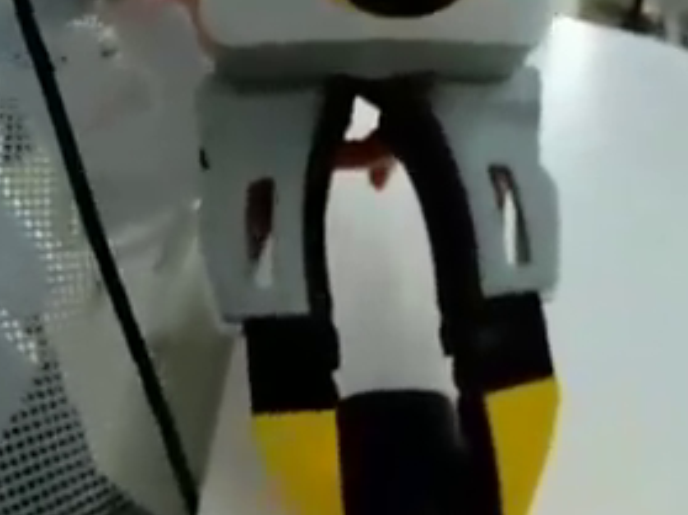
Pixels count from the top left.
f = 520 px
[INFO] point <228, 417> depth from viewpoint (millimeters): 161
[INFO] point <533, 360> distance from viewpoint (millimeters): 115
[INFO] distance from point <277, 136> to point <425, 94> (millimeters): 37
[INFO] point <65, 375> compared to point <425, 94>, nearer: point <425, 94>
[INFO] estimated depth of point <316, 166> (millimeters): 125
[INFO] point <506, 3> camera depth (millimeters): 91
